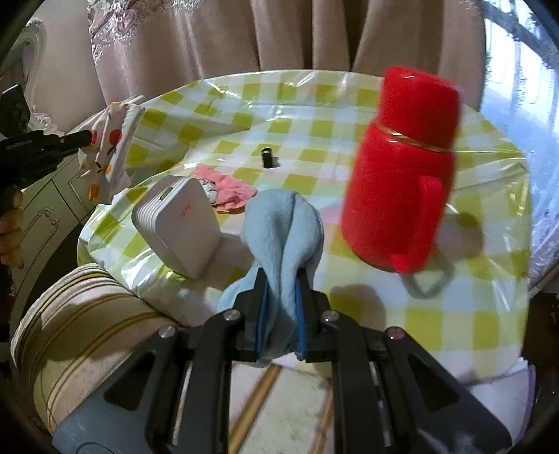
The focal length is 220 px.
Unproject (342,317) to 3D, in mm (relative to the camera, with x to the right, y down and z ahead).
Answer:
(24, 39, 76)

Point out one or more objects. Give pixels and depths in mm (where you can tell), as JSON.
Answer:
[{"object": "pink cloth", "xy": [227, 189], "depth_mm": 347}, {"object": "green-checked tablecloth", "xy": [314, 129], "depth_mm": 517}, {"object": "red thermos flask", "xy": [405, 182], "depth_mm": 171}, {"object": "light blue fleece cloth", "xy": [283, 224], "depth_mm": 127}, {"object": "striped cushion", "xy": [80, 314]}]

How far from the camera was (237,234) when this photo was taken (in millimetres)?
314

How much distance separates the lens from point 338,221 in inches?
12.52

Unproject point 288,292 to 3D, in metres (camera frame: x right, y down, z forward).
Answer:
(0.003, 0.037, 0.103)

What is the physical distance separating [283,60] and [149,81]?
492 mm

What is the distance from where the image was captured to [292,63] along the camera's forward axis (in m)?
0.497

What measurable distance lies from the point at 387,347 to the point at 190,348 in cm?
7.1

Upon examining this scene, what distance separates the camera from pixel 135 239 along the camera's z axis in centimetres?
32.3

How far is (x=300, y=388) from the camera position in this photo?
158mm

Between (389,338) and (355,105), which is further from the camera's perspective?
(355,105)

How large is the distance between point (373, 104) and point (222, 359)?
1.958 feet

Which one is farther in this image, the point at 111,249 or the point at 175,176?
the point at 111,249

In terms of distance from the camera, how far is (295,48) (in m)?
0.460

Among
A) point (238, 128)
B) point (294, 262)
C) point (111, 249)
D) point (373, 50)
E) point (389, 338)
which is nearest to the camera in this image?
point (389, 338)

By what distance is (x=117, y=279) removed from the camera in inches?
10.50

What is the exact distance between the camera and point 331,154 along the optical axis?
18.07 inches

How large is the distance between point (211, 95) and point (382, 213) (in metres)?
0.610
